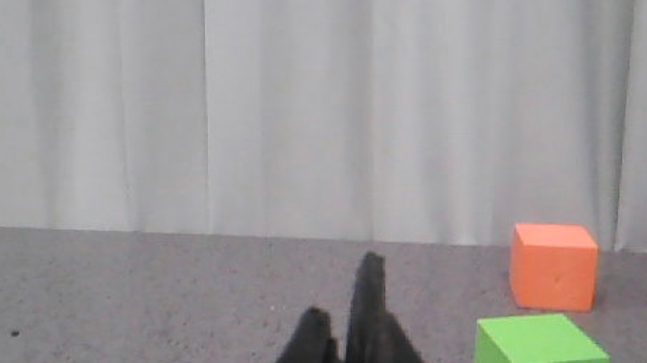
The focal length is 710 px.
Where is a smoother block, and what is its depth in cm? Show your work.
Pixel: (553, 257)
Opposite edges: (511, 263), (595, 269)
Apparent span = sqrt((595 - 511)^2 + (269 - 263)^2) = 84 px
Actual span ≈ 7.1 cm
Depth = focal length * actual span / apparent span = 710 * 7.1 / 84 = 60.0 cm
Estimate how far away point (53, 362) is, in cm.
52.7
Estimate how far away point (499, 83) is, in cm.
73.6
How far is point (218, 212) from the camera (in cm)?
79.4
